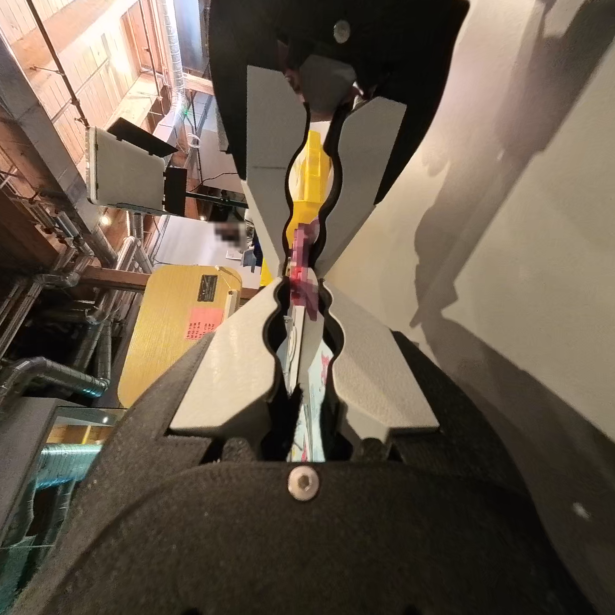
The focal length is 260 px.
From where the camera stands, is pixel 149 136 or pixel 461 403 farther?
pixel 149 136

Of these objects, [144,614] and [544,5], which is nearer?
[144,614]

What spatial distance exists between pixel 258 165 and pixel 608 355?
5.77 inches

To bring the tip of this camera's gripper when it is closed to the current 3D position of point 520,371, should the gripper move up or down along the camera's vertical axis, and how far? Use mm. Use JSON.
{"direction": "down", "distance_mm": 42}

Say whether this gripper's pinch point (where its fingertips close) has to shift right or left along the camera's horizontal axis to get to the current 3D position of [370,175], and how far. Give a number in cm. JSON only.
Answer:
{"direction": "right", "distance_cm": 3.0}

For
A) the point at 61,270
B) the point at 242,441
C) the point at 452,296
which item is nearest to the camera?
the point at 242,441

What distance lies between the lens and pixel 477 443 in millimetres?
61

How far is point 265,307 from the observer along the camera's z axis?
0.352 ft

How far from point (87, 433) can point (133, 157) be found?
4.905 meters

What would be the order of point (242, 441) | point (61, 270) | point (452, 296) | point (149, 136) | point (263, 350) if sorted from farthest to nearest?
point (61, 270) → point (149, 136) → point (452, 296) → point (263, 350) → point (242, 441)

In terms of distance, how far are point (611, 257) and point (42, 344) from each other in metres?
4.287

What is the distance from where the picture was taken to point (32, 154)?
2079 millimetres

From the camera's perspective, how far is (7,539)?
237.5cm

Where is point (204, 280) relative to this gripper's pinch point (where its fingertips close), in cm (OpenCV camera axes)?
(-25.3, -5.1, 48.0)

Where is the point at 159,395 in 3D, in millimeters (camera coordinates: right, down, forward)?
(-41, 24, 71)

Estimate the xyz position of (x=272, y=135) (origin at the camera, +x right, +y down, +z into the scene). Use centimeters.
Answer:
(-1.5, -7.3, 11.0)

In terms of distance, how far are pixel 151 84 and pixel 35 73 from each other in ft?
9.915

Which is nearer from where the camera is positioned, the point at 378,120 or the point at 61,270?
the point at 378,120

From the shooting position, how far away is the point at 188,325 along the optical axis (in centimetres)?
59.8

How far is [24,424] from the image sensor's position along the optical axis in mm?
2191

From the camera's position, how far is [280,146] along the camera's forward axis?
4.43 inches

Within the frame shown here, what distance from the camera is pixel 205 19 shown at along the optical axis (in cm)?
477.6

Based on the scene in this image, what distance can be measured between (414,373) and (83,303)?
13.179 ft

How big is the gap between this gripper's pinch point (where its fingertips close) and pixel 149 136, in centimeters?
97.5

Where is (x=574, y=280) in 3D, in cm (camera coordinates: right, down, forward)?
(9.8, -1.0, 9.5)

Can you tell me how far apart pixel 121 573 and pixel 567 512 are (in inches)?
5.11

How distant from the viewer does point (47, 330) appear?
9.809 feet
